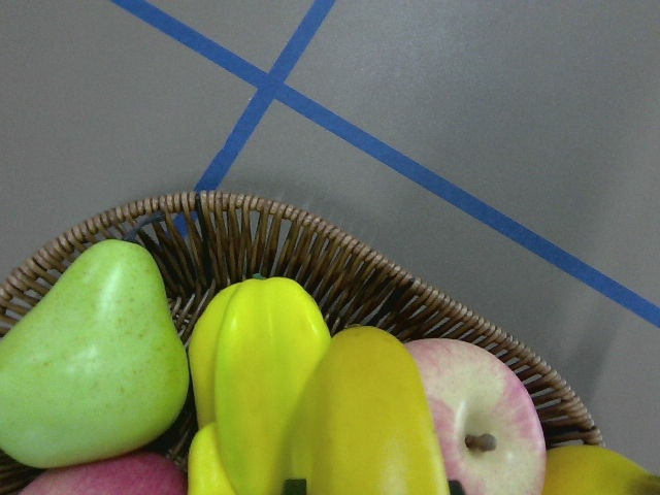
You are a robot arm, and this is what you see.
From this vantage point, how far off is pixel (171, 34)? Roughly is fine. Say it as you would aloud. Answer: Twenty-six centimetres.
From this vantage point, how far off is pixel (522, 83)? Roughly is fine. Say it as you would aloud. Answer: Twenty-seven centimetres.
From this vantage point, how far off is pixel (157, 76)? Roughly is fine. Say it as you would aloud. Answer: Twenty-six centimetres.
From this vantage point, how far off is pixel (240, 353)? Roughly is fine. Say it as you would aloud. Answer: Eighteen centimetres.
